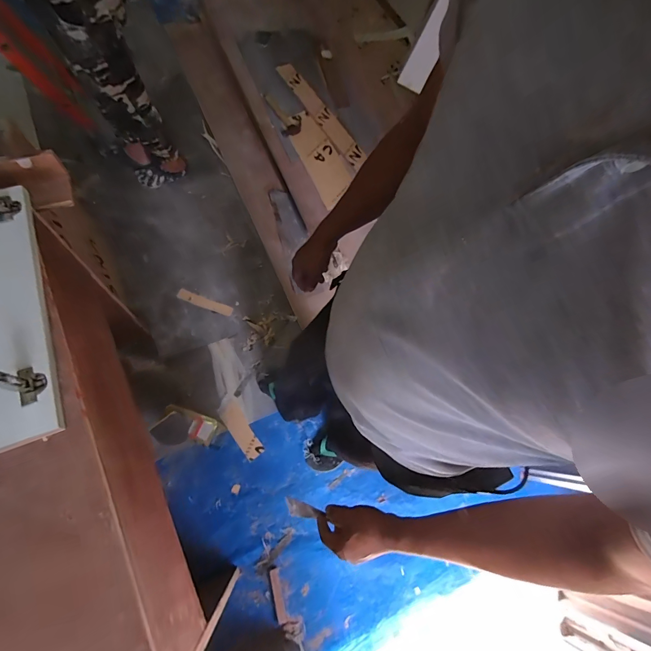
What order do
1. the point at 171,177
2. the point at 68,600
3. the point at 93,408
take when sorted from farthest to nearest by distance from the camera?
the point at 171,177 → the point at 93,408 → the point at 68,600

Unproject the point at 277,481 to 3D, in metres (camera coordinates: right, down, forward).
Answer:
(-0.173, 0.559, 1.267)

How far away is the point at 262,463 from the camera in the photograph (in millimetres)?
1287

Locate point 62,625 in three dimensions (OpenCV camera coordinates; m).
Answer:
(-0.354, 0.403, 0.474)

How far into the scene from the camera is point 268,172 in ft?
5.927

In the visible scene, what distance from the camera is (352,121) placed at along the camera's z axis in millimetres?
1869

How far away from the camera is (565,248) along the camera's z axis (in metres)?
0.172

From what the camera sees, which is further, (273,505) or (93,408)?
(273,505)

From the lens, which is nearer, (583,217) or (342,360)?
(583,217)

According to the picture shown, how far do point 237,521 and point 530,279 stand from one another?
50.99 inches

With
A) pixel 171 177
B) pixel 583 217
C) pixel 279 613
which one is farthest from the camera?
pixel 171 177

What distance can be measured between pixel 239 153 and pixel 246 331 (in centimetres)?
96.1

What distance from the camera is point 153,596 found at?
54.6 centimetres

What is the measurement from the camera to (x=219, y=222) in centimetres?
163.7

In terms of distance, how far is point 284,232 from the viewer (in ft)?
5.419

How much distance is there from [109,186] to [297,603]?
190.8 centimetres

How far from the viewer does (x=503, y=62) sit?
19.8cm

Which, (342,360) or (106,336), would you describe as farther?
(106,336)

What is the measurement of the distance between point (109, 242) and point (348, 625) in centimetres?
168.8

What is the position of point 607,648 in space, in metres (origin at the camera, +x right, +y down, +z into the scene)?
(0.854, 0.979, 1.069)

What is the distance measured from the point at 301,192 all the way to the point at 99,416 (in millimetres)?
1334

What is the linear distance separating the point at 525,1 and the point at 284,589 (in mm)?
1410

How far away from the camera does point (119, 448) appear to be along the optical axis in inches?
24.92
